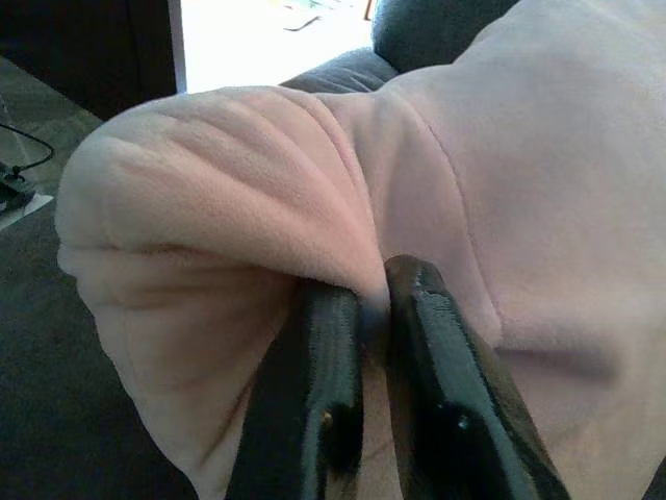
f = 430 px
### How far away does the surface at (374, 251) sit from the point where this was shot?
~8.3cm.

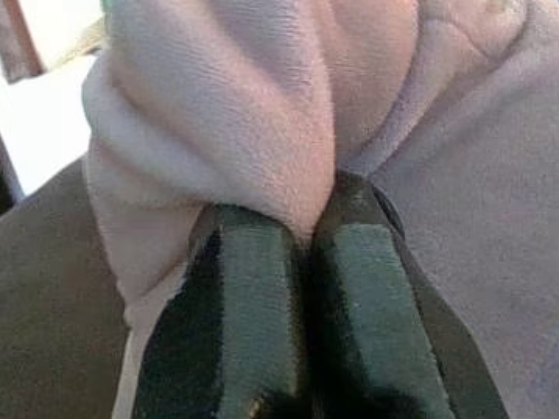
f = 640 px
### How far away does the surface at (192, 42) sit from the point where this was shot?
~8.6cm.

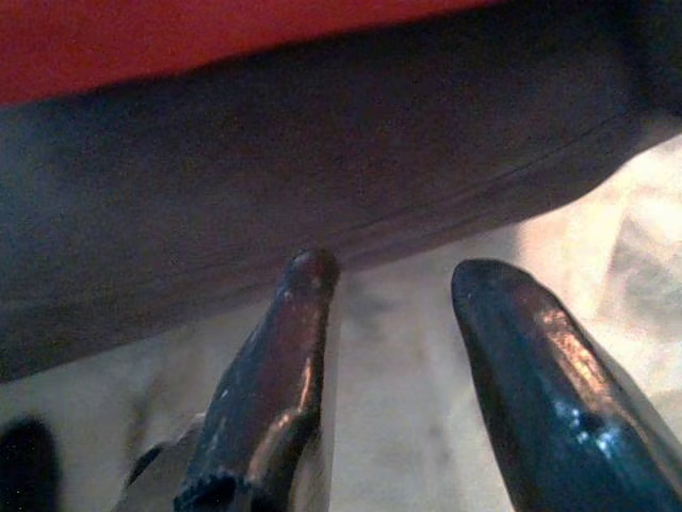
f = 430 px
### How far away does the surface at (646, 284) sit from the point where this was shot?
~69.9cm.

